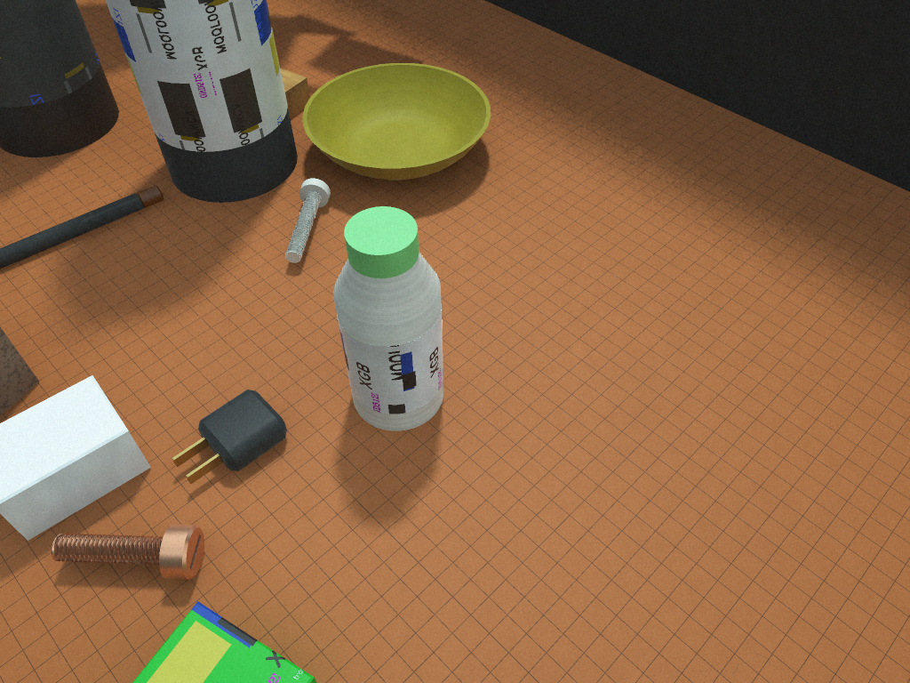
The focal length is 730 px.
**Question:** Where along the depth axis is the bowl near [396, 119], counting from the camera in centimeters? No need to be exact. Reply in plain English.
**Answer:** The distance from the camera to the bowl near [396, 119] is 54 centimeters.

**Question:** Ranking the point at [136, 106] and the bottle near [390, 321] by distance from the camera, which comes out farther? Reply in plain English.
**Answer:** Between the point at [136, 106] and the bottle near [390, 321], the greater distance from the camera belongs to the point at [136, 106].

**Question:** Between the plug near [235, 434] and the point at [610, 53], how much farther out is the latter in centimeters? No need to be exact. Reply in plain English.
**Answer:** The extra depth of the point at [610, 53] over the plug near [235, 434] is 26 centimeters.

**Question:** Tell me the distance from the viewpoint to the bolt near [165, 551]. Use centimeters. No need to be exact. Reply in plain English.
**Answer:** The distance between the lens and the bolt near [165, 551] is 31 centimeters.

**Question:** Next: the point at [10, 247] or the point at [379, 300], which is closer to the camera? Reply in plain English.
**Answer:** Between the point at [10, 247] and the point at [379, 300], the one that comes first in depth is the point at [379, 300].

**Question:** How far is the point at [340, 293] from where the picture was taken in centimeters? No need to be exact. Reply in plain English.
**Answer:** From the lens, the point at [340, 293] is about 32 centimeters away.

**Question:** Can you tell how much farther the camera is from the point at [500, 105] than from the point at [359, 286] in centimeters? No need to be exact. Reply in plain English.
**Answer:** Relative to the camera, the point at [500, 105] is deeper than the point at [359, 286] by 26 centimeters.

